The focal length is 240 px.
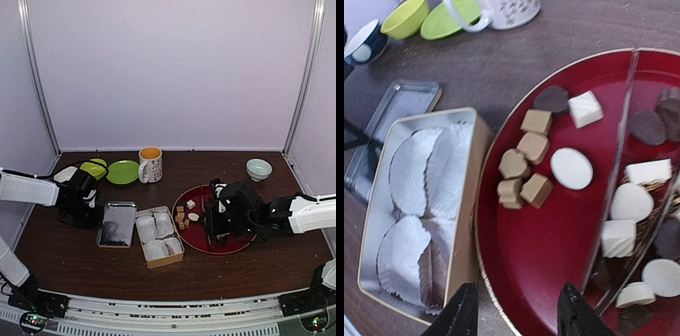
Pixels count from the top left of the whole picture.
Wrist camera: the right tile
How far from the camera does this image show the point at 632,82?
21.3 centimetres

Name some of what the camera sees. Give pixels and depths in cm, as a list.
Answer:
- chocolate [527,171]: 20.9 cm
- open tin [464,210]: 18.8 cm
- red plate [544,245]: 19.2 cm

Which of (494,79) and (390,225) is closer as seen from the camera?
(390,225)

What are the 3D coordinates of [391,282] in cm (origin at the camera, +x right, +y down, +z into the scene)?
(-12.7, 12.1, 20.9)

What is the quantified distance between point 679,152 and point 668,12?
0.740ft

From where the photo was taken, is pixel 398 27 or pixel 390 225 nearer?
pixel 390 225

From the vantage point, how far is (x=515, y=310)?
0.538ft

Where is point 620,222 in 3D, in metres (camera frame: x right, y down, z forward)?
(0.078, 0.040, 0.156)

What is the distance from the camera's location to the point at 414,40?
40.2cm

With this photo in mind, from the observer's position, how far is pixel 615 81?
220 millimetres

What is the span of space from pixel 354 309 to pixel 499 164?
0.287 m

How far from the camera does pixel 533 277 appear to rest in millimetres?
185

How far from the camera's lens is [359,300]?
0.239 m

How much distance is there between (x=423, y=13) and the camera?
1.229ft

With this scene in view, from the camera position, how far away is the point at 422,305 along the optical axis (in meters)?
0.195

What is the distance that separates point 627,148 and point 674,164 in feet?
0.148

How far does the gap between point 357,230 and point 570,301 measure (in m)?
0.315

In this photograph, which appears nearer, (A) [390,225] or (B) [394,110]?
(A) [390,225]
